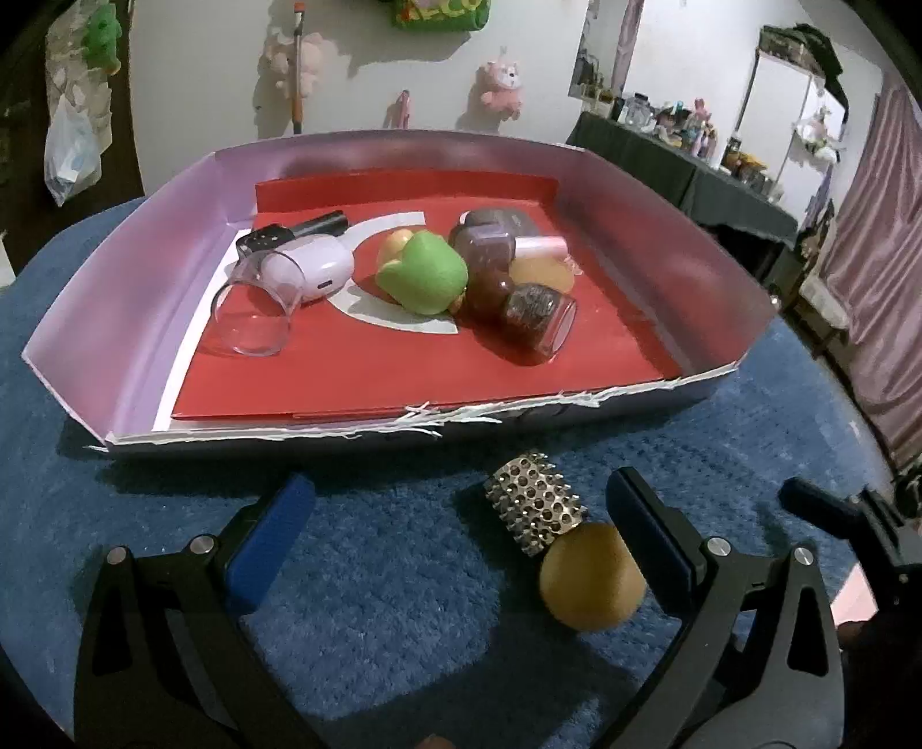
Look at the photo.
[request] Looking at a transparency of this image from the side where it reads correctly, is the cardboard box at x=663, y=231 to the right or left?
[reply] Right.
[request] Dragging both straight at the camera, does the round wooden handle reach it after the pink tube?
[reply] No.
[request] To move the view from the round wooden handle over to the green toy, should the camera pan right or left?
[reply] Left.
